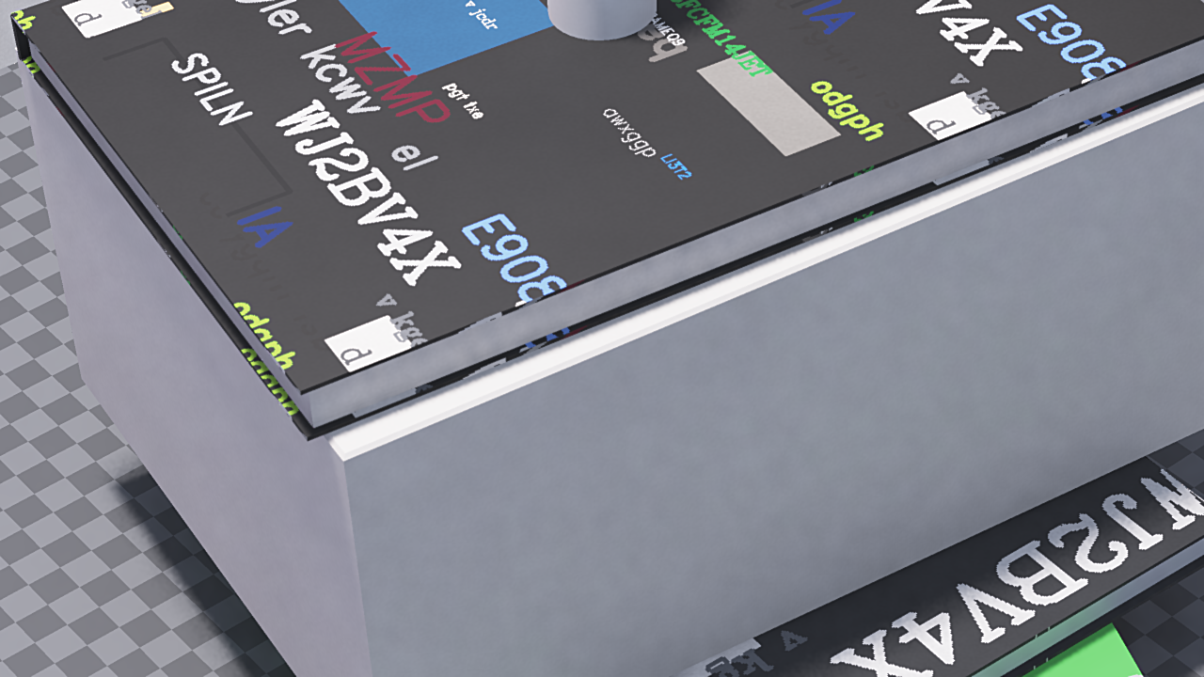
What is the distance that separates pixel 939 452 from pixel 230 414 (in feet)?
0.460

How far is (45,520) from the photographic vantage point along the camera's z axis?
28.56 inches

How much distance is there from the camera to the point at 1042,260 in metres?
0.622

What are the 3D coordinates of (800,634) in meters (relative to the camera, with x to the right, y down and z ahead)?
(0.039, 0.059, 0.642)

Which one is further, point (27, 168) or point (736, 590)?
point (27, 168)

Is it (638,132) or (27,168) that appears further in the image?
(27,168)

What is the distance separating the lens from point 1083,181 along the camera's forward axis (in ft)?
2.018

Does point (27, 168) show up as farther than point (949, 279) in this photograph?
Yes

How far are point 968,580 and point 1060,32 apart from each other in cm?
11.3

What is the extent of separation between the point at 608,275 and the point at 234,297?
6.6 centimetres

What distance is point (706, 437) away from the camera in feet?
1.969

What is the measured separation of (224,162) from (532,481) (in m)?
0.084

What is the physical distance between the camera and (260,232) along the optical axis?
1.914ft

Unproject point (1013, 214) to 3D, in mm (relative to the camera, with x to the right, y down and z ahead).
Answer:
(78, -23, 610)

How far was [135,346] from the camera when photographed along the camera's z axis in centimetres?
65.6

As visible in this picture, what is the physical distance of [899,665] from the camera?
635 millimetres

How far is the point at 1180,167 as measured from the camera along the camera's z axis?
0.628 meters

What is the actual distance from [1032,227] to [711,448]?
0.075 metres

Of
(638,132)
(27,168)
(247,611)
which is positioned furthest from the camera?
(27,168)

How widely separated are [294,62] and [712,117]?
83 mm

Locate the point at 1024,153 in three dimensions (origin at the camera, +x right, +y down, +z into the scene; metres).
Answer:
(0.080, -0.035, 0.609)

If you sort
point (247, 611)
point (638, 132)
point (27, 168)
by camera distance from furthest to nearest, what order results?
1. point (27, 168)
2. point (247, 611)
3. point (638, 132)

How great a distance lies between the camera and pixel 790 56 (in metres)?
0.617
